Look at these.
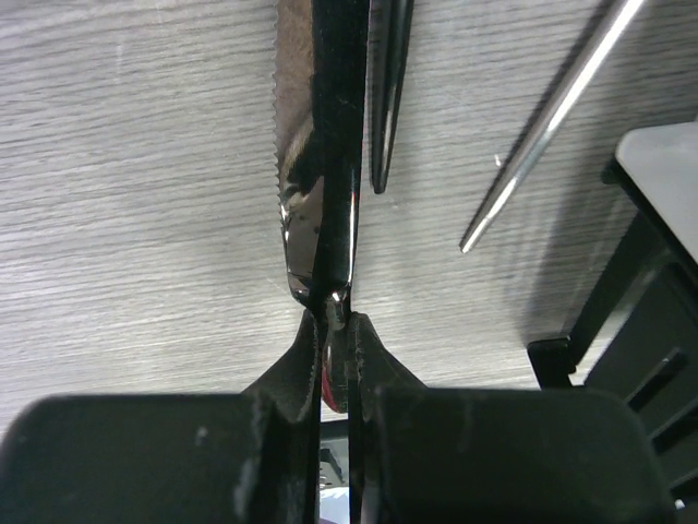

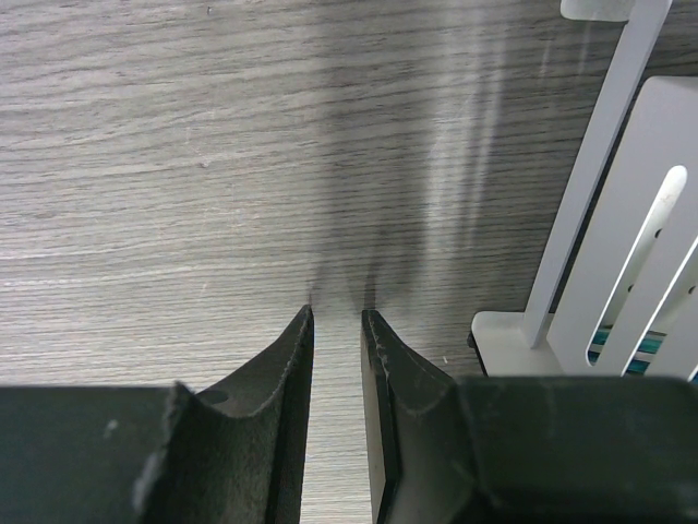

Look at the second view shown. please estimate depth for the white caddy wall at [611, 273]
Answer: 9.9 centimetres
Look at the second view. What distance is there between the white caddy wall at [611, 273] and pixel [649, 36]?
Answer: 5.5 centimetres
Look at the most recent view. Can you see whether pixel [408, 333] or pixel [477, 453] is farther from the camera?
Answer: pixel [408, 333]
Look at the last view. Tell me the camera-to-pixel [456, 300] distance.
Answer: 15.0 centimetres
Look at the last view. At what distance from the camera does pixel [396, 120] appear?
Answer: 11.7 centimetres
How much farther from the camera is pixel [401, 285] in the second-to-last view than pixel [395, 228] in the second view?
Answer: 2.0 centimetres
